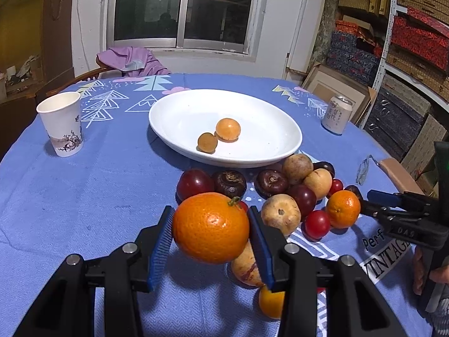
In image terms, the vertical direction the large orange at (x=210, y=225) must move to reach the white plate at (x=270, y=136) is up.
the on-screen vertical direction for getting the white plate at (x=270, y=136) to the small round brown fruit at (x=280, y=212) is down
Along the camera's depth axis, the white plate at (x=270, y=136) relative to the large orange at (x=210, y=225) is farther.
